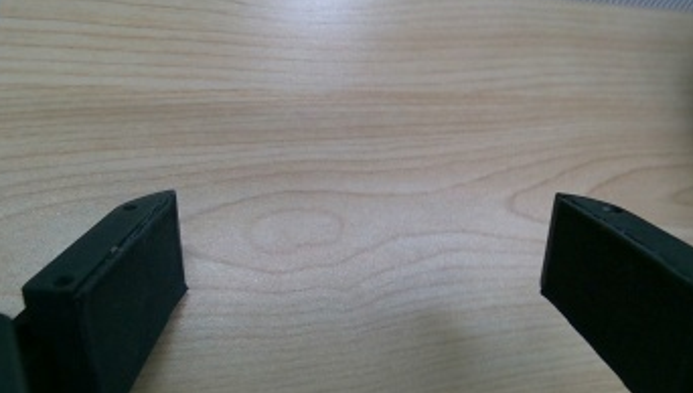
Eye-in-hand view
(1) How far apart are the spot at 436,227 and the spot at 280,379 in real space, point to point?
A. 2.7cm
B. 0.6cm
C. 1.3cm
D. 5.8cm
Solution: D
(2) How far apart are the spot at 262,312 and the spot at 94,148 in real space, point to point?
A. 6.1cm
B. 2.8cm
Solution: A
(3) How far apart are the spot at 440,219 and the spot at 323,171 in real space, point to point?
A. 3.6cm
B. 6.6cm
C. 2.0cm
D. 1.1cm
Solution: A
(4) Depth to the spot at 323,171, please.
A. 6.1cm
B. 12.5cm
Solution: B
